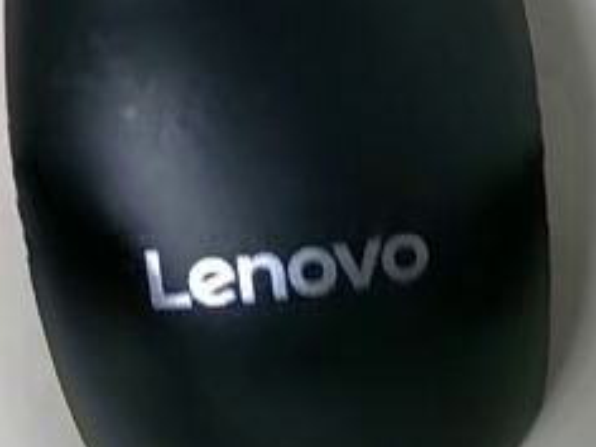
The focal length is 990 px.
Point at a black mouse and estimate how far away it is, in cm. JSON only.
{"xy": [276, 125], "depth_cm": 9.8}
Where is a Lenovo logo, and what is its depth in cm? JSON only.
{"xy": [218, 284], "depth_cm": 9.4}
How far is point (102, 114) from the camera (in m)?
0.103
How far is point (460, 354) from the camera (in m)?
0.098
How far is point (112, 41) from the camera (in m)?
0.106
